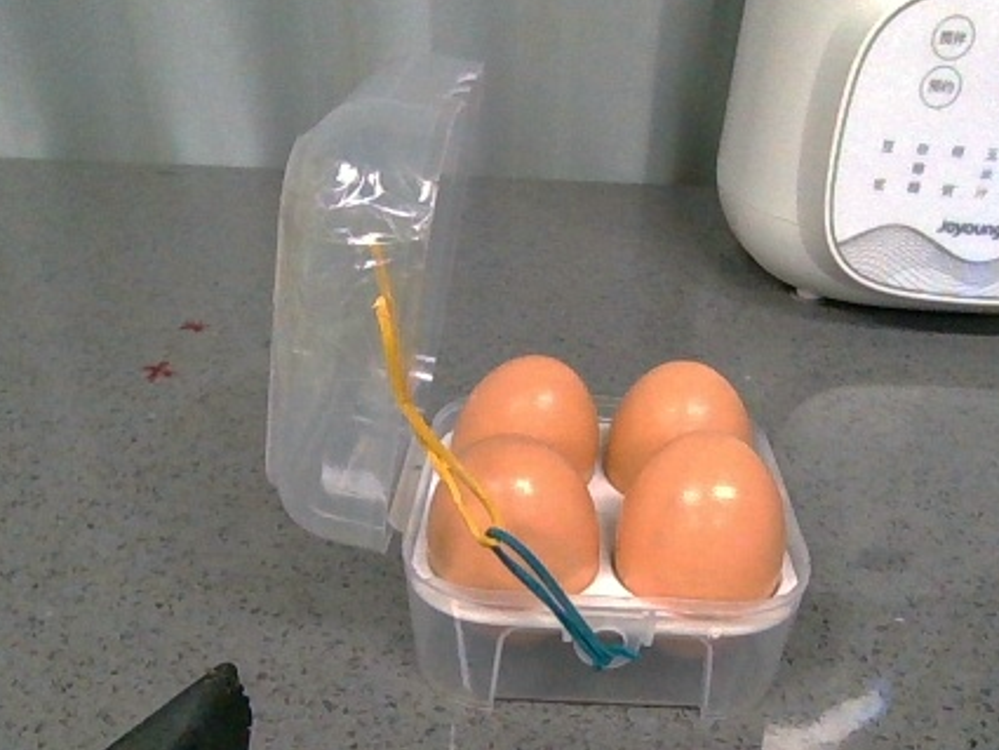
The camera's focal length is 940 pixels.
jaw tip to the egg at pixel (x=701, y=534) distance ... 4.8 in
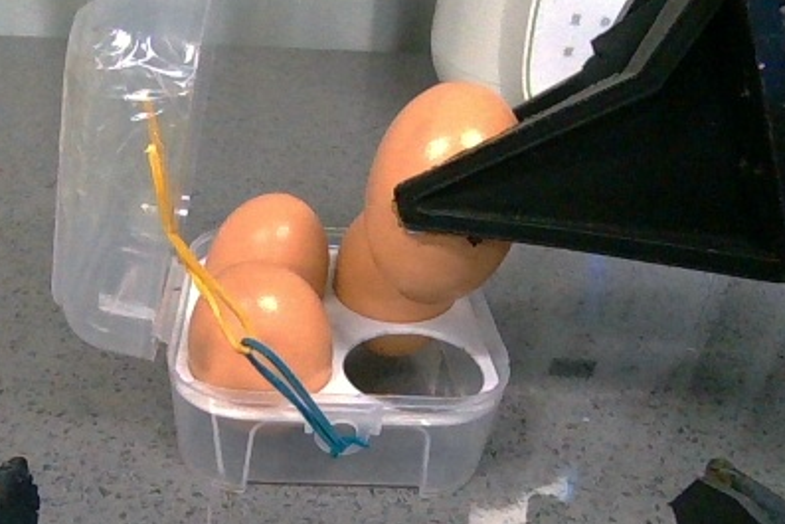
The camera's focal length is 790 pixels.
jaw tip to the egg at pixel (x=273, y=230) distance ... 6.3 in
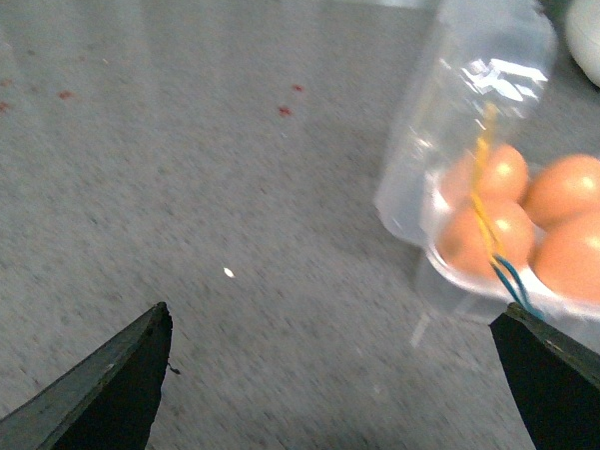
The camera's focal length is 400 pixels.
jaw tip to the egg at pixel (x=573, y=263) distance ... 5.4 in
